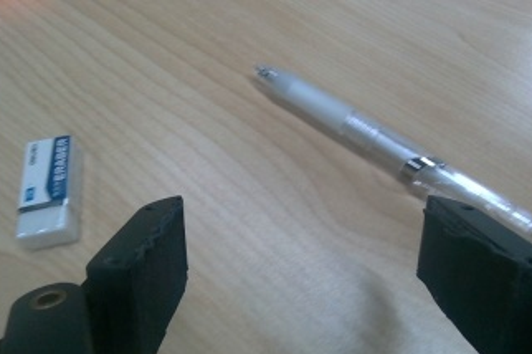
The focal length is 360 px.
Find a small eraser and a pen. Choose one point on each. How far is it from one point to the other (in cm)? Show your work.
Small eraser: pixel (50, 189), depth ≈ 13.1 cm
Pen: pixel (432, 177), depth ≈ 13.8 cm
Difference in the image plane ≈ 14.3 cm
Depth difference = 13.8 − 13.1 = 0.7 cm
Straight-line distance = √(difference in the image plane² + depth difference²) = √(14.3² + 0.7²) = 14.3 cm
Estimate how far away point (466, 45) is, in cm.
18.8
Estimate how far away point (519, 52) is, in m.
0.184
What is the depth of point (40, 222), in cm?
12.5
